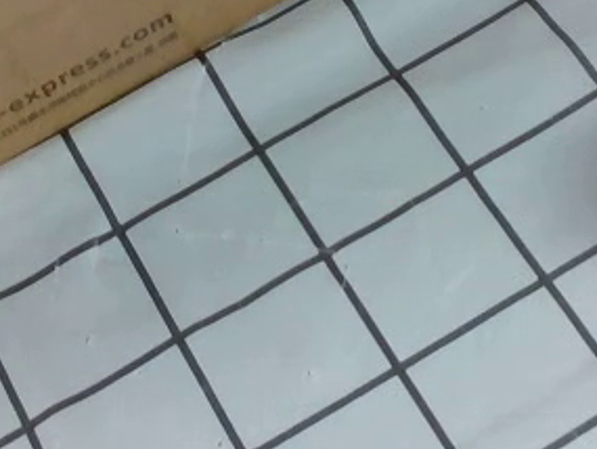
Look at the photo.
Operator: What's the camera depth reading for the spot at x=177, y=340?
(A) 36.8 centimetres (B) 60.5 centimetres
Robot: (A) 36.8 centimetres
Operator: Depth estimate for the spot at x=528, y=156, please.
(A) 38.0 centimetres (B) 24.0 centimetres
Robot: (A) 38.0 centimetres
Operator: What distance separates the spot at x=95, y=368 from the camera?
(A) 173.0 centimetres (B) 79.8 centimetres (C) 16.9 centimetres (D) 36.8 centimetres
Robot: (D) 36.8 centimetres
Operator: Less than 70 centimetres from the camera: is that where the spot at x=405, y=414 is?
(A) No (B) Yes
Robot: (B) Yes
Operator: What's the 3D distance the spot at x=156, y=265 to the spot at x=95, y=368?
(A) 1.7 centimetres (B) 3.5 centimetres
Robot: (B) 3.5 centimetres
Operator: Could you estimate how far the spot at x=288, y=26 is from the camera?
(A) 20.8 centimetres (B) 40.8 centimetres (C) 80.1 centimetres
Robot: (B) 40.8 centimetres
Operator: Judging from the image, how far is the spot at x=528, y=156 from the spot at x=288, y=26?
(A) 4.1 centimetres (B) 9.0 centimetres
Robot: (B) 9.0 centimetres
